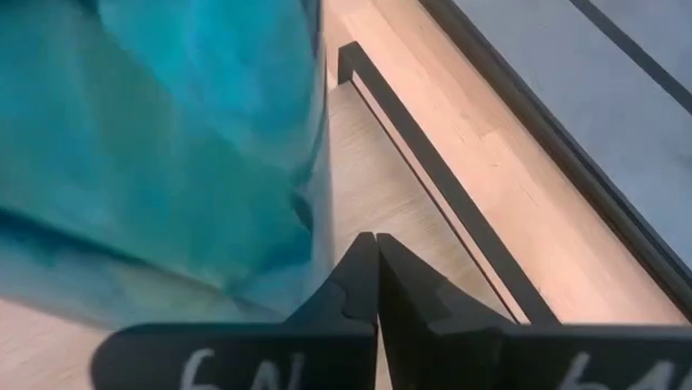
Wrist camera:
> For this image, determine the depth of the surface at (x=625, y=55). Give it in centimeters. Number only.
121.5
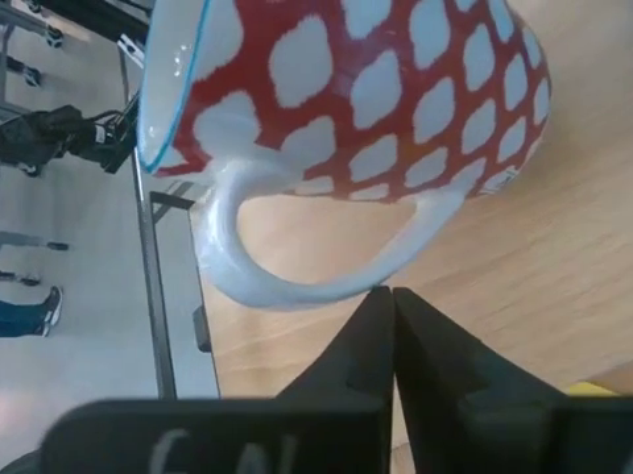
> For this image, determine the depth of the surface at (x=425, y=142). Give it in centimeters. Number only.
9.4
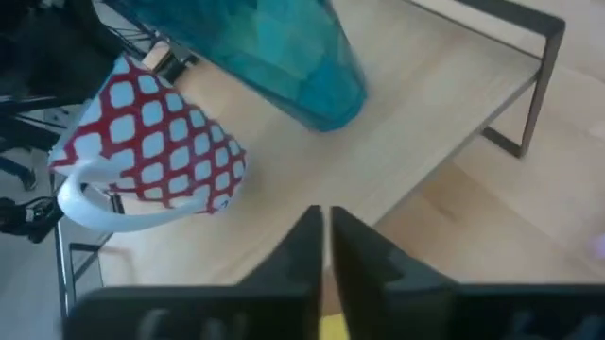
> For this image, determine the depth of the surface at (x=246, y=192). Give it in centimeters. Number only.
27.1
